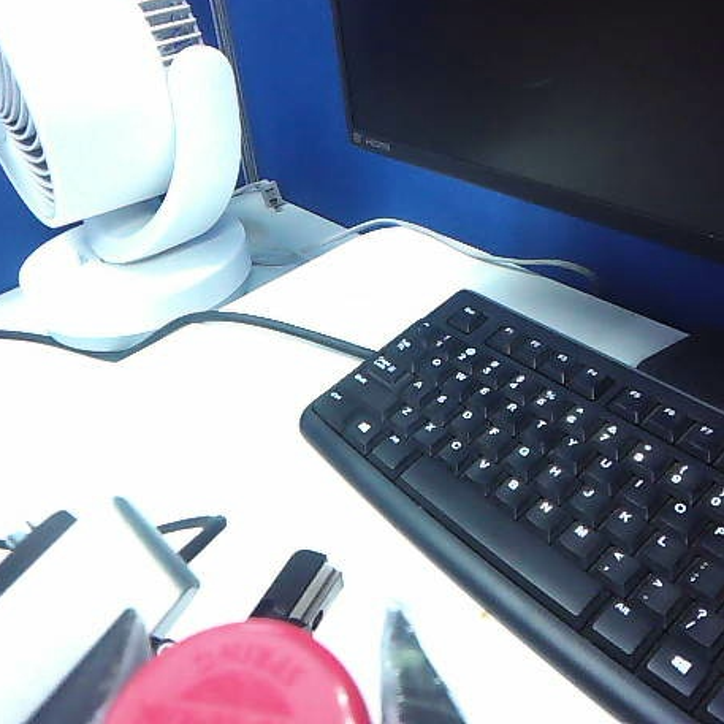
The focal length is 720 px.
Need to know: does aligning with the keyboard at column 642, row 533 require a leftward move of the jaws? Yes or no? -> no
Tell me how much farther the gripper must advance to line up with the keyboard. Tell me briefly. -> Approx. 17.1 cm.
